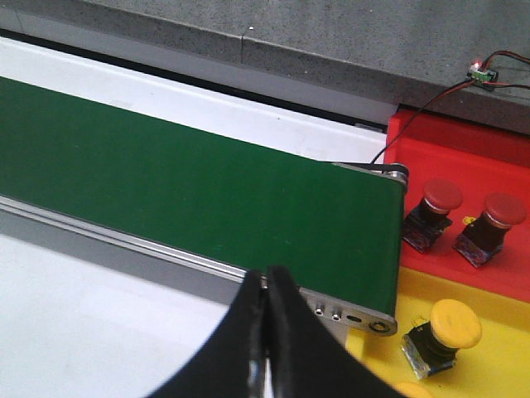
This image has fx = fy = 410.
Is the yellow button @ (457, 327) more or less of a hazard to an arm working on the left side of the view than to one on the right?
Answer: less
If this photo were rotated 180 degrees, which side would the yellow button @ (457, 327) be on, right or left?
Answer: left
